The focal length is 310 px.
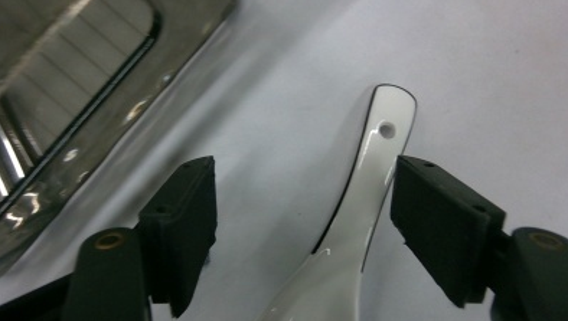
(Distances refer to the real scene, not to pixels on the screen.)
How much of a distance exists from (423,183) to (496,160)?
6.3 centimetres

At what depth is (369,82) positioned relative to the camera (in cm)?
12.3

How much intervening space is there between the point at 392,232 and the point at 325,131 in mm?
47

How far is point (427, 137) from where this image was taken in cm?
12.3

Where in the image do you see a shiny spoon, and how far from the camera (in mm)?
(374,170), 122 mm

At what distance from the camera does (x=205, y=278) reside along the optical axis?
0.396 ft

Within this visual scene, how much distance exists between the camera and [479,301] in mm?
71

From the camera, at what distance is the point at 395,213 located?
0.319ft

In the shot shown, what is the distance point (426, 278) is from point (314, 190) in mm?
55

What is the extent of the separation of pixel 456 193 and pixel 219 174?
8.1 centimetres

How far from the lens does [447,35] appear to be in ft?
0.406

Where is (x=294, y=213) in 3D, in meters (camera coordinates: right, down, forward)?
(0.004, 0.021, 0.122)

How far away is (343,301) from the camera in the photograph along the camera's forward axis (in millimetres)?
115

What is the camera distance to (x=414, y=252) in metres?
0.089

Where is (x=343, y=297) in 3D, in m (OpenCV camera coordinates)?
(0.022, 0.051, 0.118)
